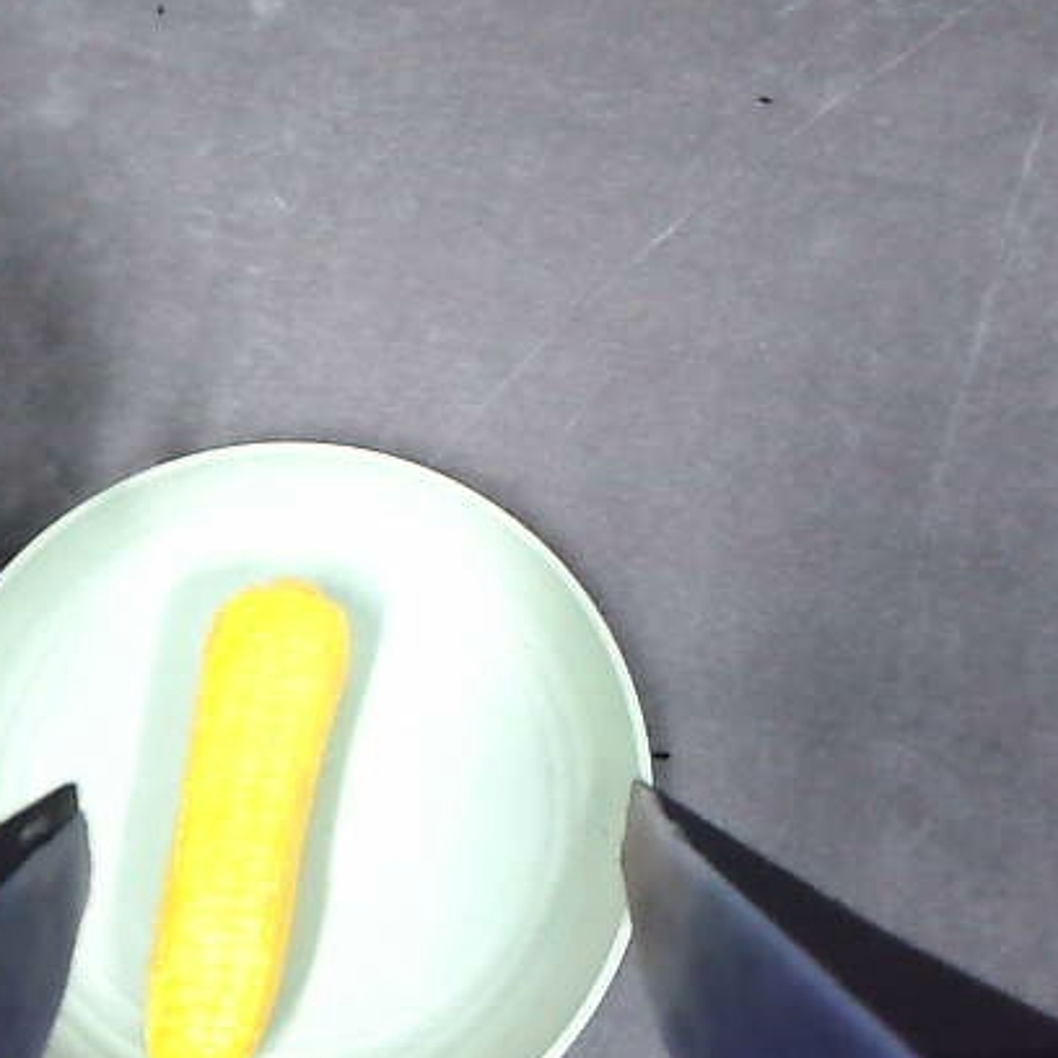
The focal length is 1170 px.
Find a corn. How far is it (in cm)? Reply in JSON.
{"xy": [276, 654], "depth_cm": 31.3}
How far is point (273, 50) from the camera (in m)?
0.444
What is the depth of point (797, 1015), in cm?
9.2
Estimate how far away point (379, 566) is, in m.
0.357
